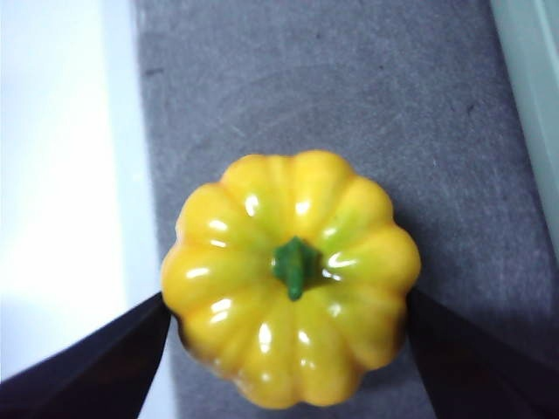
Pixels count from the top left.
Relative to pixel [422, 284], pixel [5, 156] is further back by four centimetres.
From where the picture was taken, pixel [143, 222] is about eighteen centimetres away.
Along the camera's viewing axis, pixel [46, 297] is eighteen centimetres out.
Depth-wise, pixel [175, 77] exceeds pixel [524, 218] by three centimetres.
